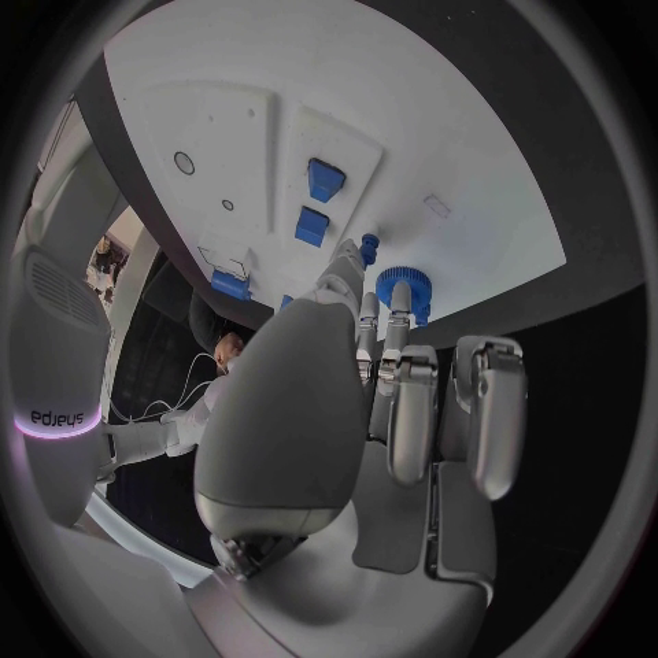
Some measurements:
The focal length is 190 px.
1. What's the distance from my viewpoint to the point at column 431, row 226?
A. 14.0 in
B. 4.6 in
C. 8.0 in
B.
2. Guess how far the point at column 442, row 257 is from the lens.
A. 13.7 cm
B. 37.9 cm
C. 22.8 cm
A.
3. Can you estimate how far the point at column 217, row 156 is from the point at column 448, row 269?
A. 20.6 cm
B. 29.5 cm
A.
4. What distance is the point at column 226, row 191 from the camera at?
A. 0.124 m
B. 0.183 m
A.
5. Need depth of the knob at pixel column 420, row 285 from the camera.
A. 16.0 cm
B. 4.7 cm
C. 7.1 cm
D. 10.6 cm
A.
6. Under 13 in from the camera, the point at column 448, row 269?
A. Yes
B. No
A.
